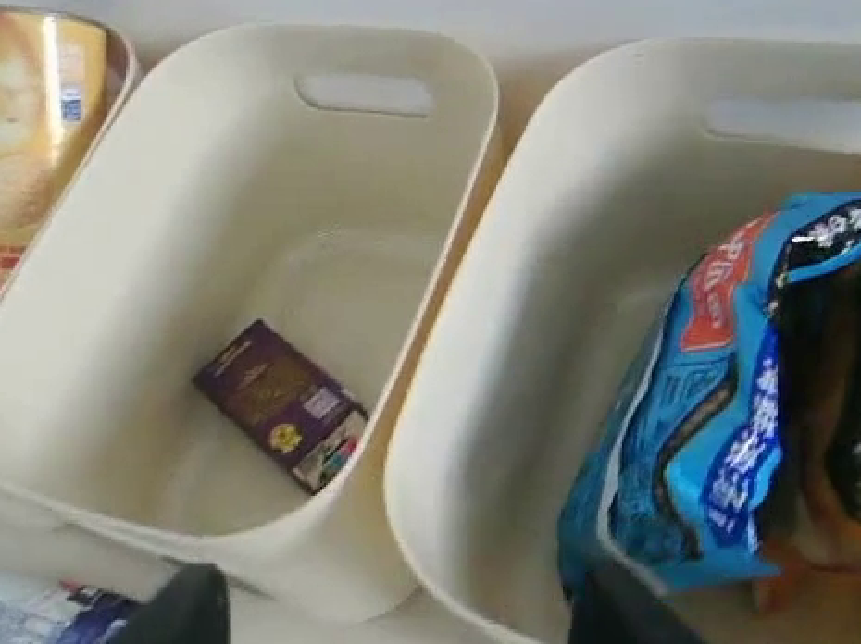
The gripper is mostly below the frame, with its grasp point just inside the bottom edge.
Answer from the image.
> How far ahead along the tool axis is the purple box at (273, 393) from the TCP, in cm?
33.2 cm.
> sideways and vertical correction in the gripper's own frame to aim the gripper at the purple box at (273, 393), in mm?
Left: 62 mm, down: 95 mm.
